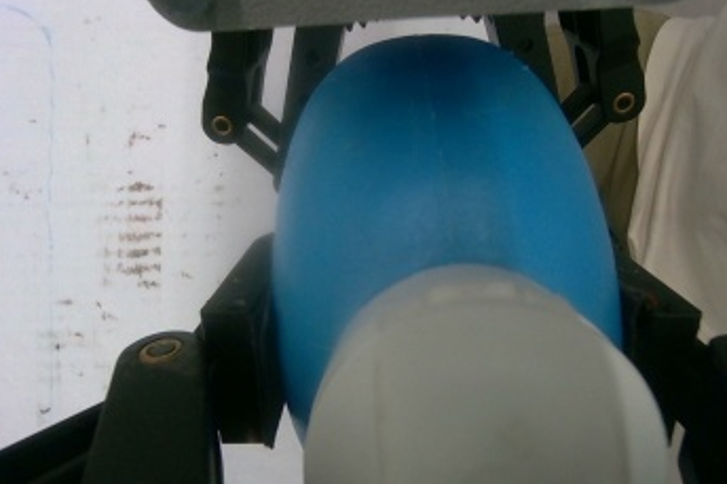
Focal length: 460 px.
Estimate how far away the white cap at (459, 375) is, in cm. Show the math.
Physical size ≈ 3.7 cm
Opposite edges: (326, 375), (637, 375)
Apparent size = 637 − 326 = 311 px
Distance = focal length × physical size ÷ apparent size = 460 × 3.7 ÷ 311 = 5.5 cm
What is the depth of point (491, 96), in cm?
7.5
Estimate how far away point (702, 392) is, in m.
0.07
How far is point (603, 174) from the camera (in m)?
0.44
